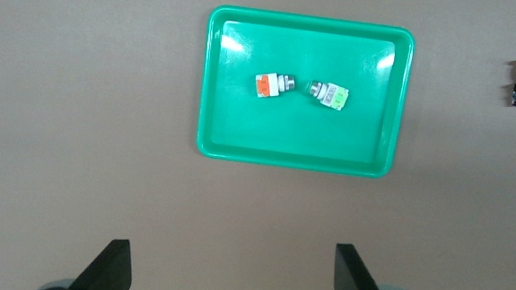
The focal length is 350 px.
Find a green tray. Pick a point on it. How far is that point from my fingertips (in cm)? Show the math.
Where the fingertips would meet: at (233, 263), depth ≈ 16.4 cm
Green tray: at (286, 130), depth ≈ 61.5 cm
Ahead = object depth - fingertip depth = 61.5 - 16.4 = 45.1 cm
Right of the fingertips ≈ 6.6 cm
Down from the fingertips ≈ -6.5 cm
Straight-line distance = √(ahead² + right² + down²) = √(45.1² + 6.6² + (-6.5)²) = 46.0 cm
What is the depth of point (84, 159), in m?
0.630
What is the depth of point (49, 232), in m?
0.656
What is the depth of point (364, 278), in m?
0.120
